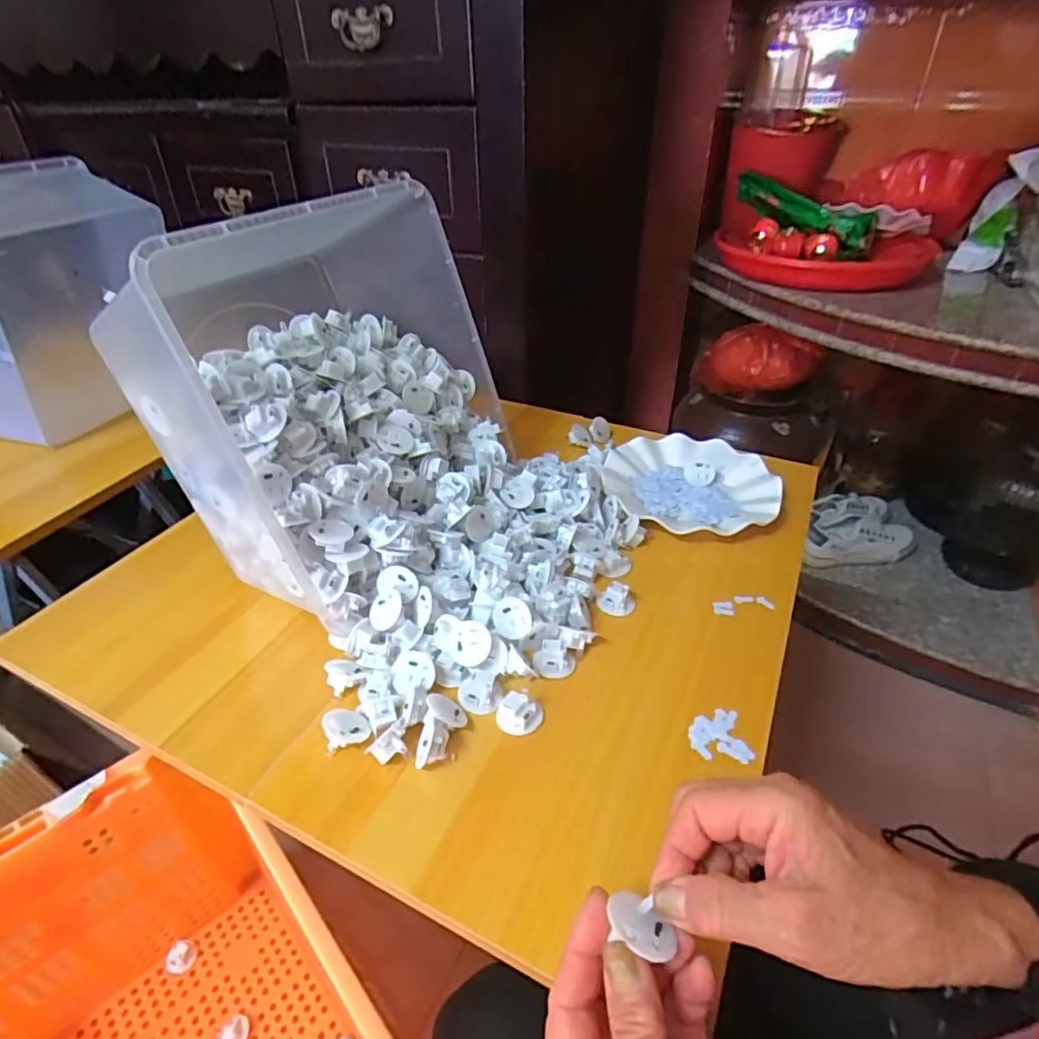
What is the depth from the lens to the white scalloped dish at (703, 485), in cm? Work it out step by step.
Edges: (602, 483), (784, 487)
True size across the line of sight ≈ 19.7 cm
Size in pixels = √((784 − 602)² + (487 − 483)²) = 182 px
Focal length ≈ 610 px
Depth = focal length × true size ÷ size in pixels = 610 × 19.7 ÷ 182 = 66.0 cm
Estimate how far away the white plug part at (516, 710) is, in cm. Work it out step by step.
Edges: (495, 713), (544, 713)
True size across the line of sight ≈ 3.5 cm
Size in pixels = 544 − 495 = 49 px
Depth = focal length × true size ÷ size in pixels = 610 × 3.5 ÷ 49 = 43.6 cm
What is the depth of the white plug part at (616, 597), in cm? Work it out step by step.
Edges: (596, 599), (635, 599)
True size across the line of sight ≈ 3.3 cm
Size in pixels = 635 − 596 = 39 px
Depth = focal length × true size ÷ size in pixels = 610 × 3.3 ÷ 39 = 51.6 cm
